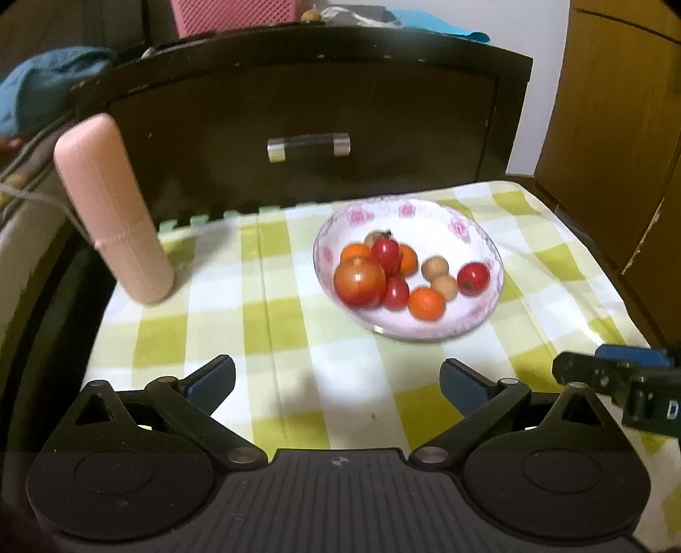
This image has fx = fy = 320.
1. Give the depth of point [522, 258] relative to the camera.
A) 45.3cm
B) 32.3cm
B
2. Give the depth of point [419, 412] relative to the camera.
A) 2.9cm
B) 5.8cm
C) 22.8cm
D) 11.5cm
C
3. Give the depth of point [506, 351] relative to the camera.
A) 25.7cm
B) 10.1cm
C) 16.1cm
A
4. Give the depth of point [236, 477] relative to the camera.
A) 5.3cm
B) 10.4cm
A
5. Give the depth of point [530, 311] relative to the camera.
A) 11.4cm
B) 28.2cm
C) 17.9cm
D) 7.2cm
B
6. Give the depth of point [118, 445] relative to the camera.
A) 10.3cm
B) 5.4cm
B
